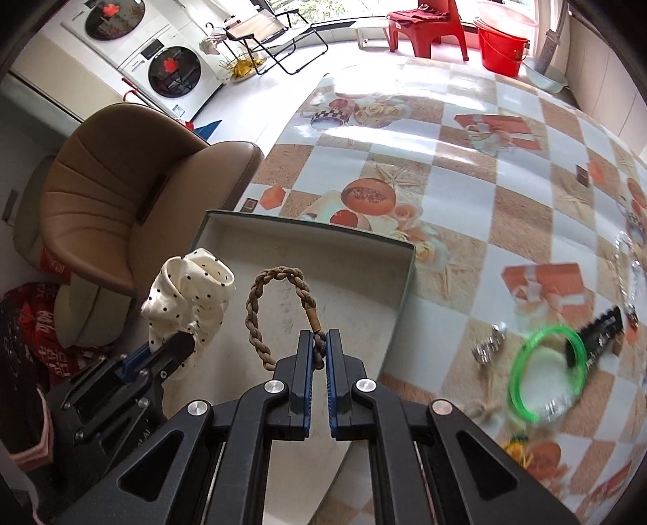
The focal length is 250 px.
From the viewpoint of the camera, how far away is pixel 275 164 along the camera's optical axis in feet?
0.888

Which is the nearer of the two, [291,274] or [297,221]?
[291,274]

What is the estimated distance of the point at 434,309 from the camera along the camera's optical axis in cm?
17.3

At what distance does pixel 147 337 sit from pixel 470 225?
1.435 meters

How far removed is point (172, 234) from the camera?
0.503 m

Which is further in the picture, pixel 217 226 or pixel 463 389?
pixel 217 226

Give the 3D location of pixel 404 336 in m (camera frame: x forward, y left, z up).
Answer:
(0.176, -0.066, -0.046)

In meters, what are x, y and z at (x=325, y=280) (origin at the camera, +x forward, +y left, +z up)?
(0.204, -0.007, -0.004)

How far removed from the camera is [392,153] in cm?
22.1

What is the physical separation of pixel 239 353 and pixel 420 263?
0.579ft

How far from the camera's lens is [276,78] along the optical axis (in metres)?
1.360

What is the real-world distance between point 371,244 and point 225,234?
0.157 m

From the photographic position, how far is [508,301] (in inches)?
5.96

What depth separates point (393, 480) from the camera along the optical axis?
0.038 meters

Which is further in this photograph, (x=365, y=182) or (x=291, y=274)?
(x=365, y=182)

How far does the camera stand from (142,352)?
137mm

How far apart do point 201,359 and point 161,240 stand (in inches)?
16.61
